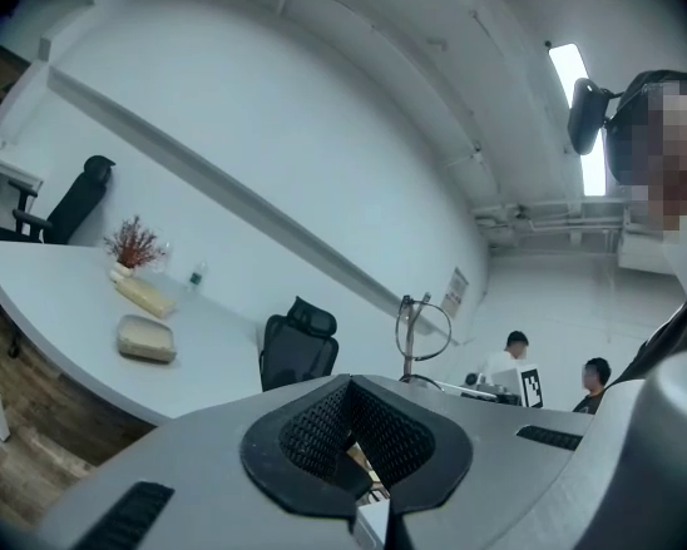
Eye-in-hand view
What depth would a depth sensor at the camera report for pixel (213, 204)?
A) 107 centimetres
B) 56 centimetres
=> A)
What depth would a depth sensor at the camera report for pixel (384, 372)?
A) 352 centimetres
B) 181 centimetres
=> B)
What depth would a depth sensor at the camera report for pixel (415, 226)?
A) 362 centimetres
B) 169 centimetres
=> B)
What depth would a depth sensor at the camera report for pixel (390, 321)?
A) 180 centimetres
B) 94 centimetres
=> A)
